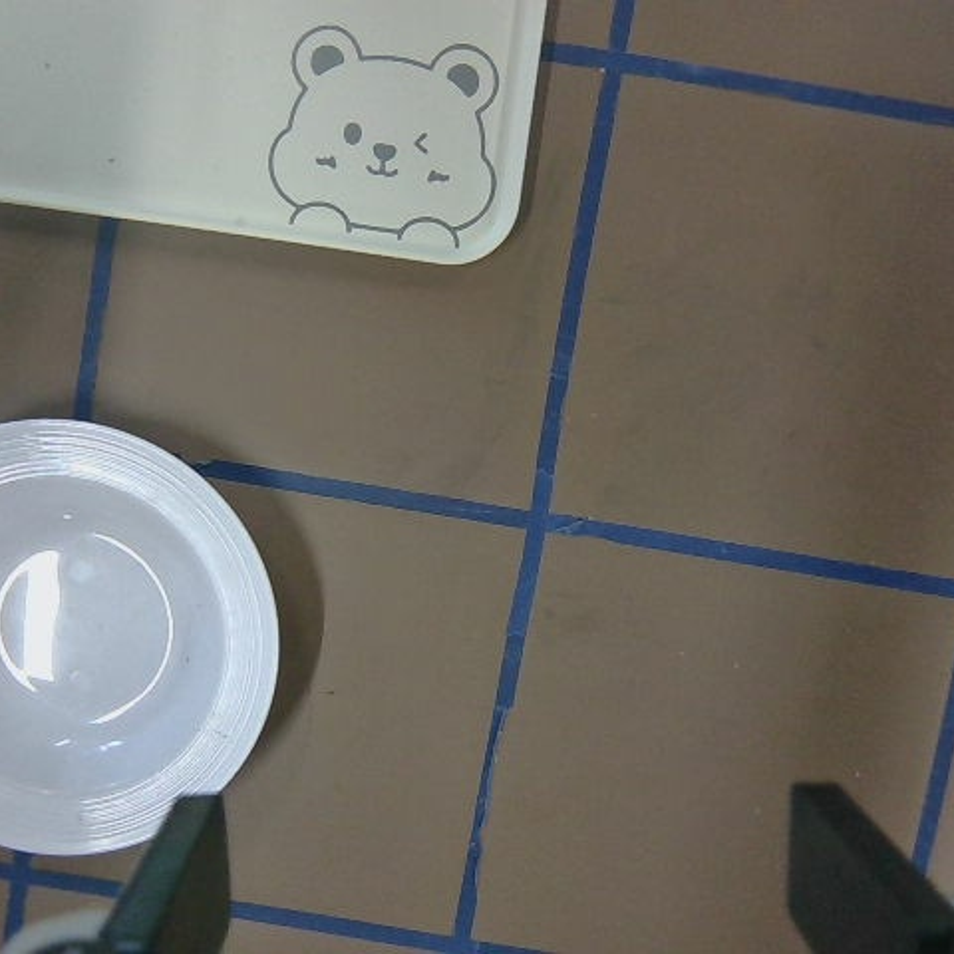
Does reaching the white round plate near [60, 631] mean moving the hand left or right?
Left
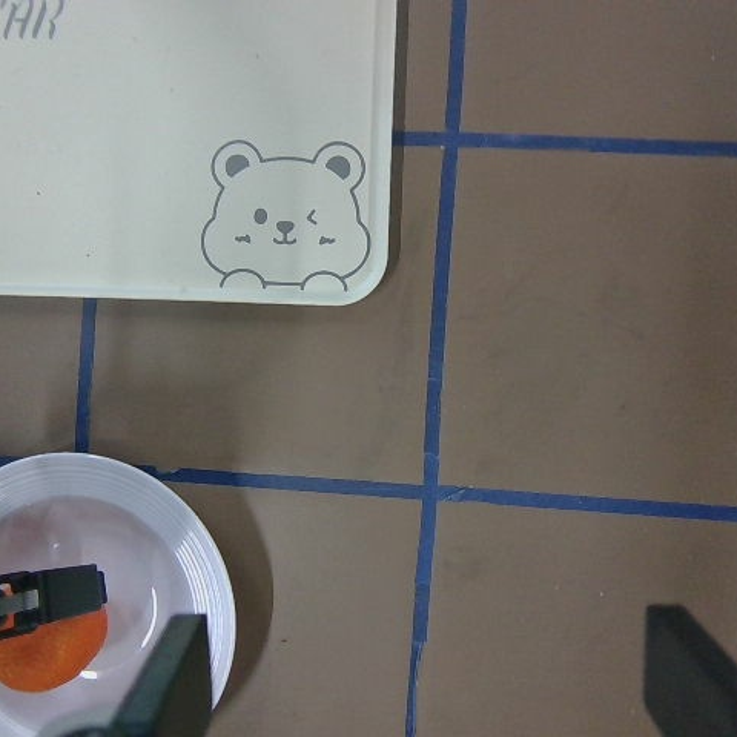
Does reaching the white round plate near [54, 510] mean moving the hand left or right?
Left
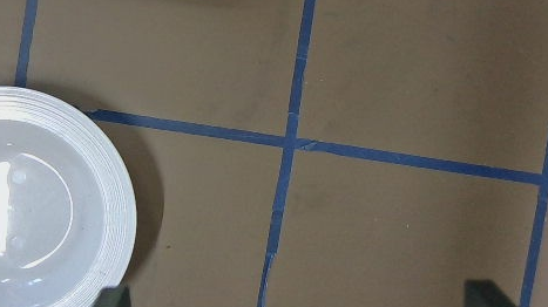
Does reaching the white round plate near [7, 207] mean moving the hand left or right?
Left
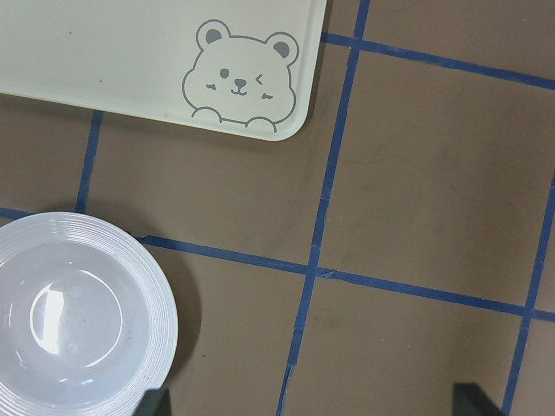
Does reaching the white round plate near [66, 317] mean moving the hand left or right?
Left
